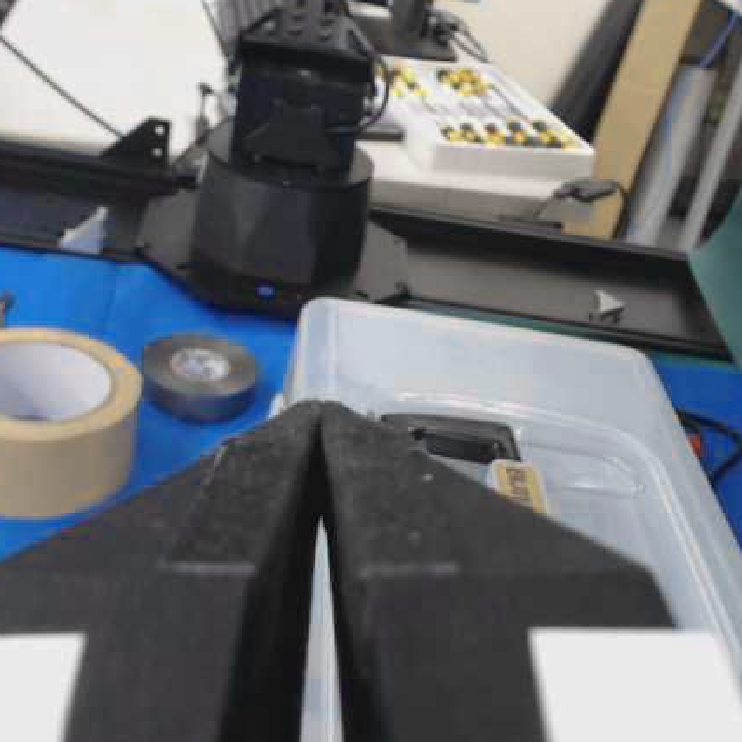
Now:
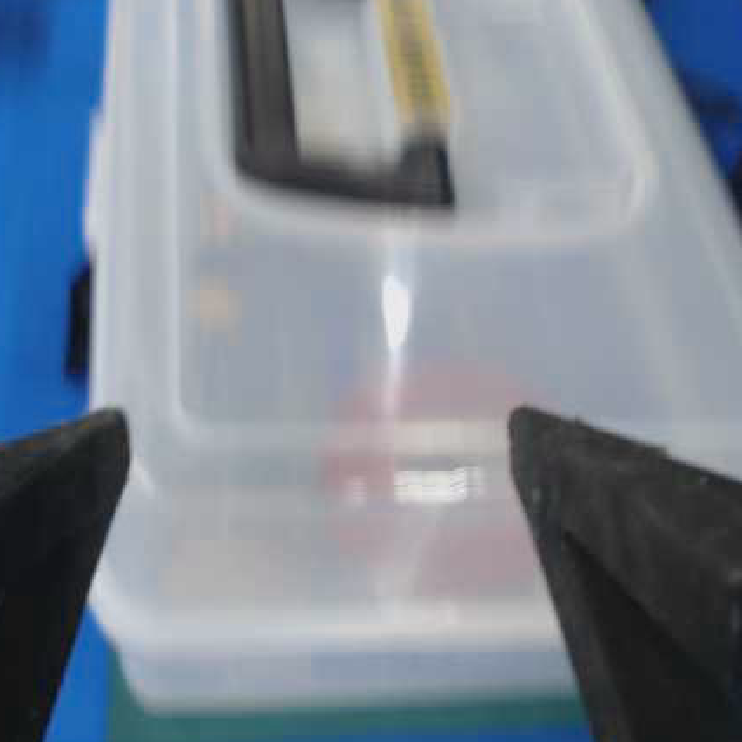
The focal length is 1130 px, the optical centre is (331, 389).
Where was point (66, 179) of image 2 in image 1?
hidden
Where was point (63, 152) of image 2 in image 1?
hidden
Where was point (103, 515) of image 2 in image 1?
on the gripper
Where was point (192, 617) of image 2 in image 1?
out of view
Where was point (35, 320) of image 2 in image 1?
hidden
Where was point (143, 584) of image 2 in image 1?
out of view
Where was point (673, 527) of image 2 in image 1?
on the gripper
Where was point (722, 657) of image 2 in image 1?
on the gripper
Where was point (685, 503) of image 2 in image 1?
on the gripper
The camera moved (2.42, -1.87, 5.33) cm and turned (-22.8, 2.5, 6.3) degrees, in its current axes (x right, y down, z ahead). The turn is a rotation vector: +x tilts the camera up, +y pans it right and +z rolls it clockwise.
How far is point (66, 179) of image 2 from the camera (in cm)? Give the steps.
In image 1: hidden, so can't triangulate
Estimated depth ≈ 49.1 cm
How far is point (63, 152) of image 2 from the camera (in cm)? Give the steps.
In image 1: hidden, so can't triangulate
Estimated depth ≈ 50.1 cm
